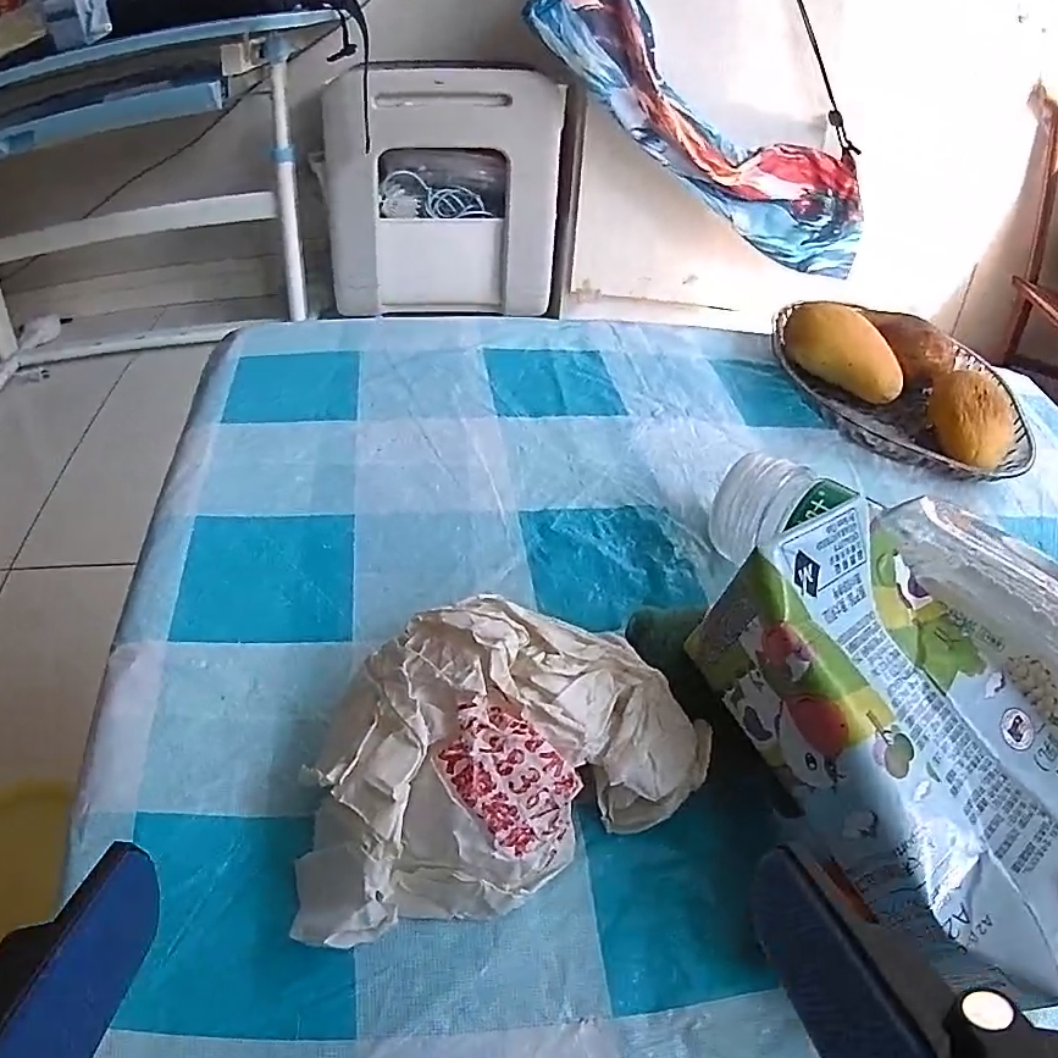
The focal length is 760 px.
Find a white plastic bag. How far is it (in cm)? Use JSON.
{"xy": [464, 731], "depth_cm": 15.9}
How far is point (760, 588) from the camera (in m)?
0.145
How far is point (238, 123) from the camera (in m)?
1.055
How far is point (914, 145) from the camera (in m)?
0.870
